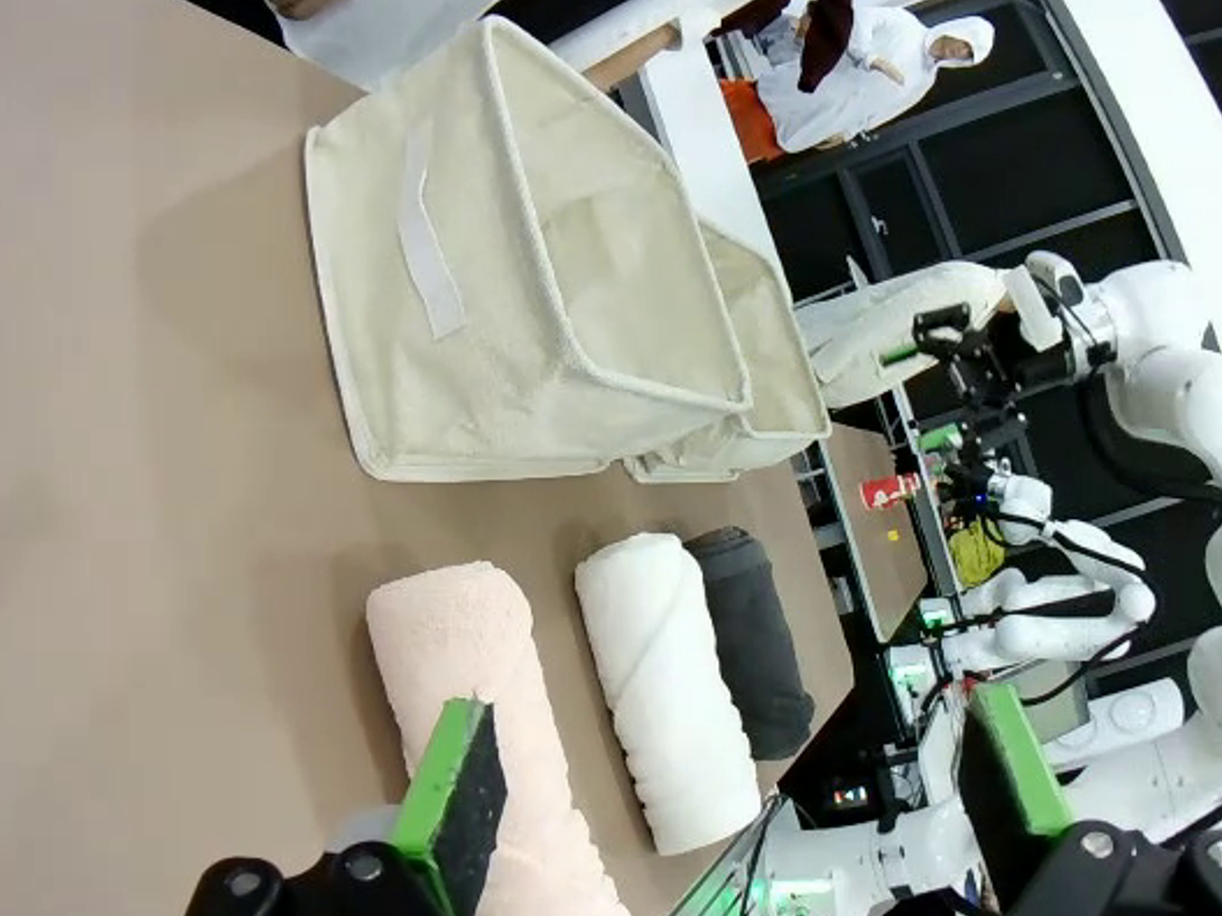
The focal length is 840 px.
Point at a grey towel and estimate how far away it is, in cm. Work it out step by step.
Location: (754, 641)
Edge pixels: (718, 529), (788, 755)
Apparent size = √((788 − 718)² + (755 − 529)²) = 237 px
Physical size ≈ 20.6 cm
Depth = focal length × physical size ÷ apparent size = 840 × 20.6 ÷ 237 = 73.0 cm
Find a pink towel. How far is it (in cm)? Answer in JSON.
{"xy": [451, 629], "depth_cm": 34.7}
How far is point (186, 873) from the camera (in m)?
0.235
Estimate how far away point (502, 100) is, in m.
0.374
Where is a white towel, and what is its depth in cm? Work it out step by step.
Location: (641, 587)
Edge pixels: (626, 540), (710, 841)
Apparent size = √((710 − 626)² + (841 − 540)²) = 313 px
Physical size ≈ 20.7 cm
Depth = focal length × physical size ÷ apparent size = 840 × 20.7 ÷ 313 = 55.6 cm
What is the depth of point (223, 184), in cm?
35.3
